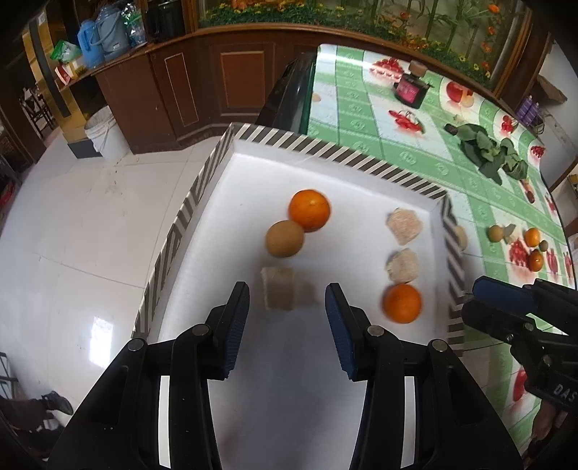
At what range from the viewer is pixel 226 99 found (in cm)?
110.3

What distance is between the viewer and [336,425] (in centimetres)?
11.6

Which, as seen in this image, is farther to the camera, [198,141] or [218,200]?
[198,141]

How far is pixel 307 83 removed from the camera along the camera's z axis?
0.317 m

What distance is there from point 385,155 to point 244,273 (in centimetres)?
22.3

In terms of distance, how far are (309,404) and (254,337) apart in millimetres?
64

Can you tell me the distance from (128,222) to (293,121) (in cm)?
117.4

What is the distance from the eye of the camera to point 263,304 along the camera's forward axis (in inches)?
5.96

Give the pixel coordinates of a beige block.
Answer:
(278,293)

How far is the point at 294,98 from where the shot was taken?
284 mm

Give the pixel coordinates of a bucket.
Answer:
(105, 133)

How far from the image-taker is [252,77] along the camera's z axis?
0.970 metres

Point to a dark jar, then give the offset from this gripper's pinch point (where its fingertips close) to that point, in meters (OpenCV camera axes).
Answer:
(410, 88), offset (0.226, -0.304, 0.163)

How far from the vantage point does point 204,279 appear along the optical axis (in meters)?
0.152

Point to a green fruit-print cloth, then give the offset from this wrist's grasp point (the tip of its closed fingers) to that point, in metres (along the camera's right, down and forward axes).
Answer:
(361, 108), offset (0.120, -0.239, 0.168)

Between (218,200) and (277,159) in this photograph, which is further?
(277,159)

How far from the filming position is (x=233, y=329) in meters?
0.084

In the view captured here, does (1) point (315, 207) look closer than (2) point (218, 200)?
Yes

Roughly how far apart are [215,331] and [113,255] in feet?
4.044

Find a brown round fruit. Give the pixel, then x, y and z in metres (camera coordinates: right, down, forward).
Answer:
(284, 238), at (-0.002, 0.001, 0.152)

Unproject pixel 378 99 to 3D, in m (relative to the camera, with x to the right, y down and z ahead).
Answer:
(0.166, -0.245, 0.321)

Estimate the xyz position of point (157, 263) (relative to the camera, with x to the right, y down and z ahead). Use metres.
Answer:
(-0.076, 0.016, 0.115)
